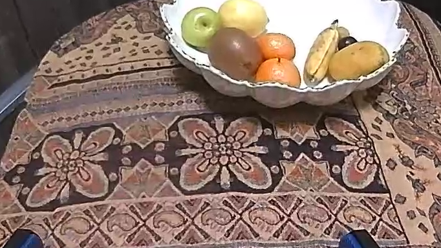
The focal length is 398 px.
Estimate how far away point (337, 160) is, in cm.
35.8
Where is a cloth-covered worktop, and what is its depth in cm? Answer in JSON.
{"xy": [195, 203], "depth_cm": 34.0}
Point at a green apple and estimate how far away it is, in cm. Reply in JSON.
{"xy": [200, 26], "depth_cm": 44.1}
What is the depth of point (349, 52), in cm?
38.8
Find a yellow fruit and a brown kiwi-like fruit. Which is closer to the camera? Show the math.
Yellow fruit: at (242, 16), depth ≈ 45.1 cm
Brown kiwi-like fruit: at (234, 52), depth ≈ 39.8 cm
Compare the depths: 39.8 < 45.1
Answer: brown kiwi-like fruit
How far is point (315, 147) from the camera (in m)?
0.371
